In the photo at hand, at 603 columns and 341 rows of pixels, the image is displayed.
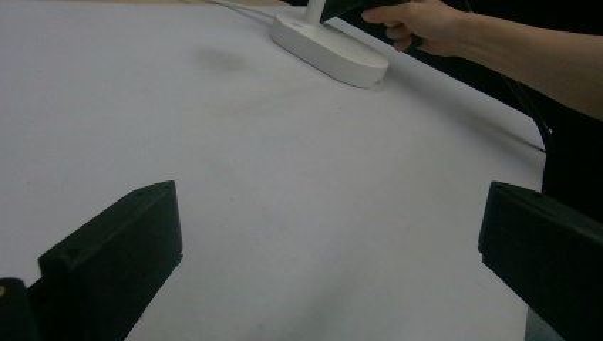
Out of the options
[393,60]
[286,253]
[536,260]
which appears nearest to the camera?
[536,260]

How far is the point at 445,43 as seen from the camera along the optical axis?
39.3 cm

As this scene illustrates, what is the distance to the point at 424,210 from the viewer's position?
24.6cm

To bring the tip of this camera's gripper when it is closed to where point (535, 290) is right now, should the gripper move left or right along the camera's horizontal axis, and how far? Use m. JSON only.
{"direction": "right", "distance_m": 0.049}

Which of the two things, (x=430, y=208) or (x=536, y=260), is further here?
(x=430, y=208)

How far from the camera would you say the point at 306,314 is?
0.509 feet

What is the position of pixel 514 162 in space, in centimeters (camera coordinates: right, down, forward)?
(25.3, -1.0, 36.6)

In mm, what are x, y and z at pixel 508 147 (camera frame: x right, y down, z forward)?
(268, -31, 397)

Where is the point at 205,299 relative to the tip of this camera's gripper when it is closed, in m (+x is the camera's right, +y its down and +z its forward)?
(-0.055, 0.053, 0.032)

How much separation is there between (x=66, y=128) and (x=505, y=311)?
1.003 ft

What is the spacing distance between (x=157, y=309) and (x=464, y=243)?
0.210 m

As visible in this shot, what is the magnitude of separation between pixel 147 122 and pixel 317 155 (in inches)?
5.23

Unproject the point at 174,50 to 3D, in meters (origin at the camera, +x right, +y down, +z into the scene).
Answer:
(-0.132, -0.125, 0.319)

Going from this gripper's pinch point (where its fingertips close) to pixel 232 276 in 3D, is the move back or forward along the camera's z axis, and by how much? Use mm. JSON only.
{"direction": "forward", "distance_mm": 45}

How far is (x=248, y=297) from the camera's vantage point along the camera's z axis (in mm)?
153

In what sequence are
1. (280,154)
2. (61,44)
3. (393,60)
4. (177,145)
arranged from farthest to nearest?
1. (393,60)
2. (61,44)
3. (280,154)
4. (177,145)

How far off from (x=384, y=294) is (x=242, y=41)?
0.340 metres

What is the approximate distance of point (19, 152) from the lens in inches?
6.87

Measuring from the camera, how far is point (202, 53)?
335mm

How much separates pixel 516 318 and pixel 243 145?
21.8cm

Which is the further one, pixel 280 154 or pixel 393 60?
pixel 393 60

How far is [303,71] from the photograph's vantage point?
0.375 meters

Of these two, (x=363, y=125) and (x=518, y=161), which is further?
(x=518, y=161)

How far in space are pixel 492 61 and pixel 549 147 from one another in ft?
0.522

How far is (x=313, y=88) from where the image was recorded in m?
0.349

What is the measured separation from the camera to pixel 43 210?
15.4 cm

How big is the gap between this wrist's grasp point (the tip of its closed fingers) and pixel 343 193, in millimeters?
121
